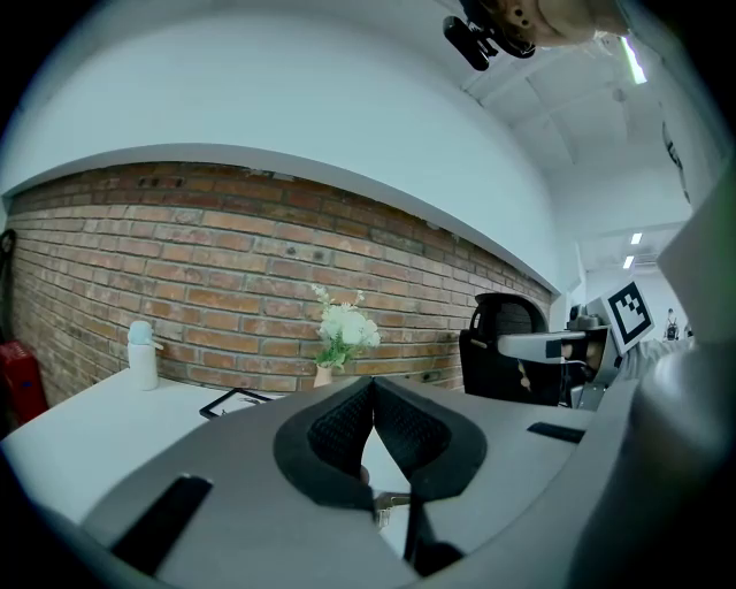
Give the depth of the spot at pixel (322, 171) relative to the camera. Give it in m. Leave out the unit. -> 0.423
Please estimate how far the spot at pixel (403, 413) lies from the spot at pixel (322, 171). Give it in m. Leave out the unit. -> 0.553
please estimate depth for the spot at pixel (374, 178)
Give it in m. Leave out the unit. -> 0.443
